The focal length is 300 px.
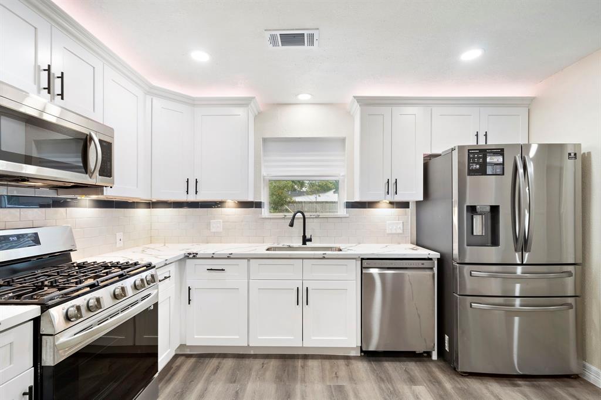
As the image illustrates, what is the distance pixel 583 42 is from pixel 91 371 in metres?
3.74

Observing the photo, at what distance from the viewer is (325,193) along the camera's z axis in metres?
3.50

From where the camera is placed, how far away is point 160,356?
7.39ft

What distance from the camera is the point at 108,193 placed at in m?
2.12

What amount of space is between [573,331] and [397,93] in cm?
256

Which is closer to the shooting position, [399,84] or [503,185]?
[503,185]

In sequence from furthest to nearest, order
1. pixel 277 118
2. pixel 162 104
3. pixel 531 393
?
1. pixel 277 118
2. pixel 162 104
3. pixel 531 393

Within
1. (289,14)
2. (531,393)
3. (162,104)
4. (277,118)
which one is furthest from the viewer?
(277,118)

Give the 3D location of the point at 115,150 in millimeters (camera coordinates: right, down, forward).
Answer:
(-1415, -380, 2264)

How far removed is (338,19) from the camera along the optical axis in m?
1.89

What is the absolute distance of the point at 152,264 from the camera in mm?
2102

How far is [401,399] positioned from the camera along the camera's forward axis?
2080mm

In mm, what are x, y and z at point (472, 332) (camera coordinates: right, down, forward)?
(1390, 1073, 2383)

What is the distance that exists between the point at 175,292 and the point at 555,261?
122 inches

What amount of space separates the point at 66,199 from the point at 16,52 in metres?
1.03

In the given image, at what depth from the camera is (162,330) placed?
2.29 metres

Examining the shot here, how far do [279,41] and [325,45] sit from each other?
1.11ft

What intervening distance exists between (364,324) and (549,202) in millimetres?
1799

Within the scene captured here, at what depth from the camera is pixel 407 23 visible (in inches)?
76.1

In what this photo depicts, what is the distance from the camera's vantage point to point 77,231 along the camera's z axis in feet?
7.32

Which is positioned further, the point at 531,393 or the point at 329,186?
the point at 329,186

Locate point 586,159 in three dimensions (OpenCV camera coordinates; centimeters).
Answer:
(230, -32, 238)

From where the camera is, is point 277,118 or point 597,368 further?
point 277,118
